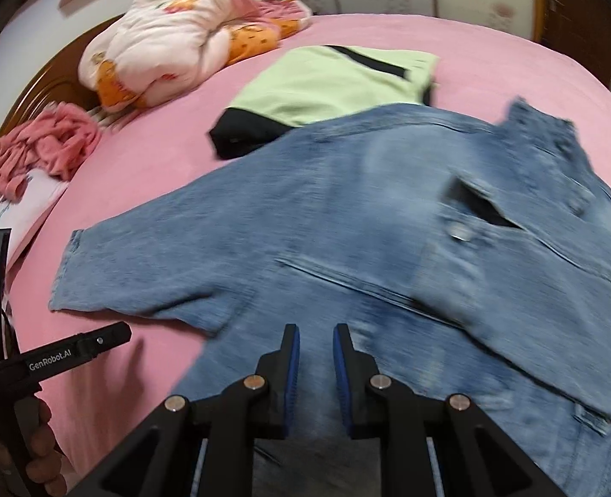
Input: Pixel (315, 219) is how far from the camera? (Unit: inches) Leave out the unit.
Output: 8.4
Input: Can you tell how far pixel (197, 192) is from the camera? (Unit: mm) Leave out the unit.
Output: 300
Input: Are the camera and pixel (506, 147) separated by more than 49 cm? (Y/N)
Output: N
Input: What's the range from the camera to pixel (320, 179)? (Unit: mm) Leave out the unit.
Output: 232
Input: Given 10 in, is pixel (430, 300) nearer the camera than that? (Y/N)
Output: Y
